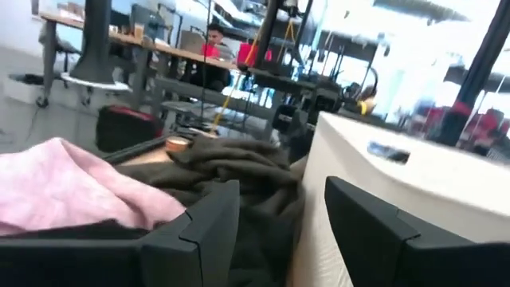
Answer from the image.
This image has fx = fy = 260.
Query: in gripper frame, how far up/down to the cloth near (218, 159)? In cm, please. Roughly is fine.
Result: 10cm down
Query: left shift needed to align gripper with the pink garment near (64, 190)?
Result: yes
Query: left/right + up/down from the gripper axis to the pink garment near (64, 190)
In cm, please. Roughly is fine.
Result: 18cm to the left, 6cm down
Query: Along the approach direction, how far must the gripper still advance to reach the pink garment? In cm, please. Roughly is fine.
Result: 11cm
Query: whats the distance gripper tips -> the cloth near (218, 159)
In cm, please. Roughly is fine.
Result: 30cm
